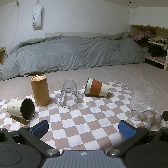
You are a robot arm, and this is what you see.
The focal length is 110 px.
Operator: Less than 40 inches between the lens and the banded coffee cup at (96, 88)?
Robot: Yep
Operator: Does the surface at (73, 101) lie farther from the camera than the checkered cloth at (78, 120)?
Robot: Yep
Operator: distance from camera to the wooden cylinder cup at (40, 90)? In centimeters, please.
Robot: Estimated at 39.5 centimeters.
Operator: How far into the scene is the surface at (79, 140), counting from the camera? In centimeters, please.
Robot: Roughly 27.4 centimeters from the viewpoint.
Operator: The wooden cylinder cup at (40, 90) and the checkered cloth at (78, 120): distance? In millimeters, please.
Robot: It's about 186 millimeters.
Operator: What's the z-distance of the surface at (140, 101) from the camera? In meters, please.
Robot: That's 0.314 meters.
